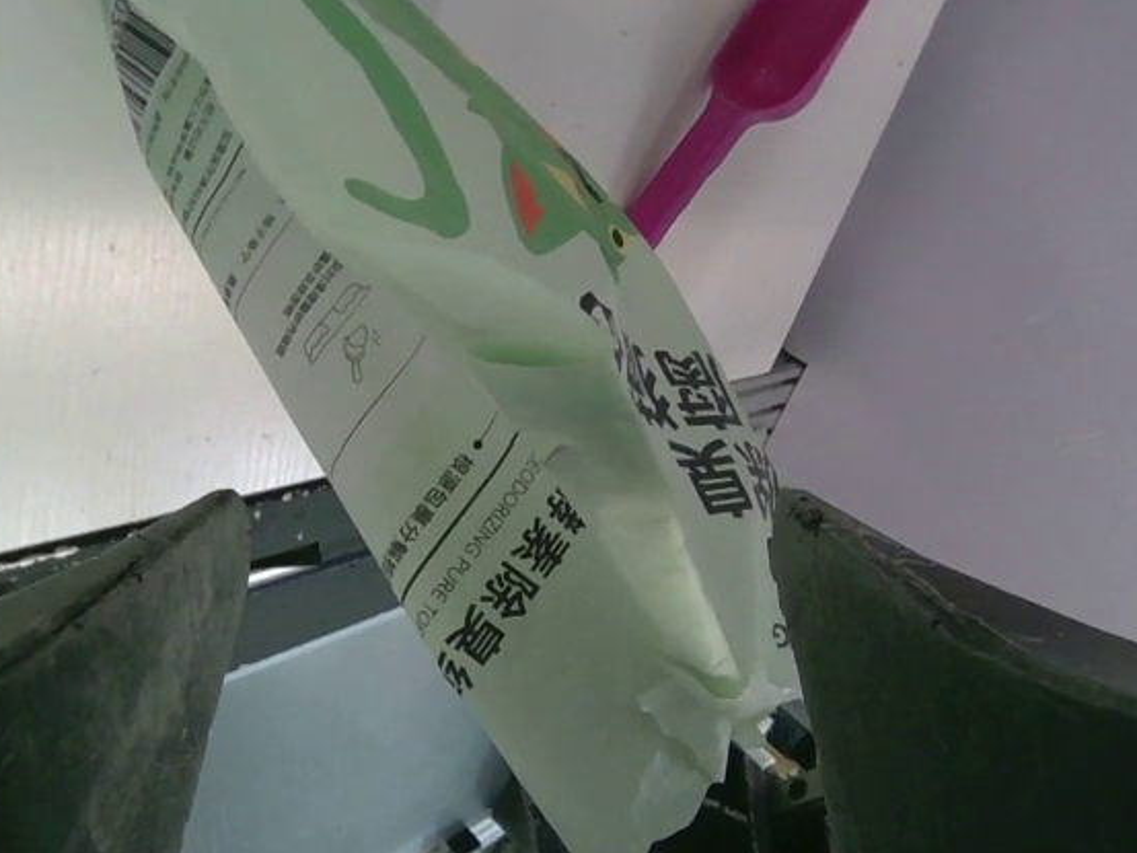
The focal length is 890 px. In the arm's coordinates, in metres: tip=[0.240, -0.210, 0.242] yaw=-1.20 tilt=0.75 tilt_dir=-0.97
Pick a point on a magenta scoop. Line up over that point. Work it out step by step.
Magenta scoop: pixel (782, 46)
Where the gripper would land: (16, 100)
Gap right in the picture ≈ 0.381 m
Gap up in the picture ≈ -0.068 m (measured parallel to the ground, though from here the point appears above the landing spot)
Picture right, in the arm's axes = (cos(yaw), sin(yaw)) = (cos(-1.20), sin(-1.20)) = (0.362, -0.932)
Picture up, in the arm's axes = (-sin(yaw), cos(yaw)) = (0.932, 0.362)
Move = gap right × picture right + gap up × picture up = 0.381 × (0.362, -0.932) + (-0.068) × (0.932, 0.362) = (0.075, -0.380) m
New position = tip + move = (0.240, -0.210) + (0.075, -0.380) = (0.315, -0.590) m
Length of the move = √(0.075² + (-0.380)²) = 0.387 m
Lined up before moving (within 0.02 m)? 0.387 ≥ 0.02, so no
